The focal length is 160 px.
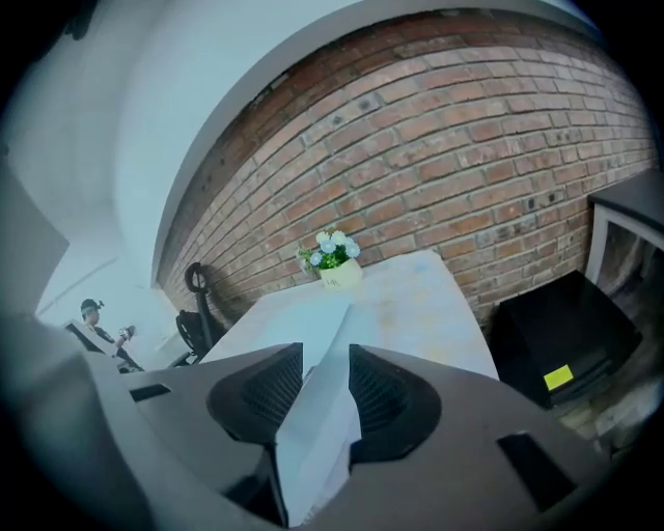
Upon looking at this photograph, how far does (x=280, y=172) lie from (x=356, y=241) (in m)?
0.335

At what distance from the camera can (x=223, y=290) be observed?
2.933ft

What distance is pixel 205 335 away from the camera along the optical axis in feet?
2.131

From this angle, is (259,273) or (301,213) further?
(259,273)

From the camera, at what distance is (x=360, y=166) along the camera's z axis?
15.07 inches

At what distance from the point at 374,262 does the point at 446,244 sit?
9.12 inches

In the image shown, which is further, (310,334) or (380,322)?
(310,334)

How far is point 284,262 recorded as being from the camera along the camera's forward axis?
62.2 cm

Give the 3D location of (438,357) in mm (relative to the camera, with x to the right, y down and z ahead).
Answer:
(148, 123, 174)

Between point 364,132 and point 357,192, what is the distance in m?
0.167

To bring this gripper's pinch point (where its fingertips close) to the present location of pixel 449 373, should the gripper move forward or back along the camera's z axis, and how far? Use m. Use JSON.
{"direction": "back", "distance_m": 0.049}

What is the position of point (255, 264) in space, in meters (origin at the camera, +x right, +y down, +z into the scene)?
(-0.344, -0.012, 0.682)

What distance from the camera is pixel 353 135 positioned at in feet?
1.139

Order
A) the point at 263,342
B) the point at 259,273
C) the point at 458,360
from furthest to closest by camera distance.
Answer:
the point at 259,273, the point at 263,342, the point at 458,360

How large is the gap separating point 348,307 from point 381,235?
0.236 m

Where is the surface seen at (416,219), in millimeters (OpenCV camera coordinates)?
(242, -137, 401)

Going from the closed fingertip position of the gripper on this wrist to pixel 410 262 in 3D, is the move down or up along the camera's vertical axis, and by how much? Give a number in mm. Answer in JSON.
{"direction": "up", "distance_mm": 66}

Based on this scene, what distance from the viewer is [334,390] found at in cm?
20.9

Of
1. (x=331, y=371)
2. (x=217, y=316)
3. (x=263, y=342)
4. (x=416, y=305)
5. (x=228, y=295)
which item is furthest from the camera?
(x=217, y=316)

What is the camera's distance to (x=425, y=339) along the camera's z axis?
0.207 metres

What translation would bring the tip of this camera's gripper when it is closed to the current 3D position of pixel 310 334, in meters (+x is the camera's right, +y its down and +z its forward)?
(-0.041, 0.108, 0.252)

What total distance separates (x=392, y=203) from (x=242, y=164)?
0.544 m

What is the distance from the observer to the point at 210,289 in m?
0.958

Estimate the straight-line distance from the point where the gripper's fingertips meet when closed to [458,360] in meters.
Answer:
0.192

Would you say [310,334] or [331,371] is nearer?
[331,371]

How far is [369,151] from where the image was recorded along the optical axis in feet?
1.172

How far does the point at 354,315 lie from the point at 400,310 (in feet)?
0.342
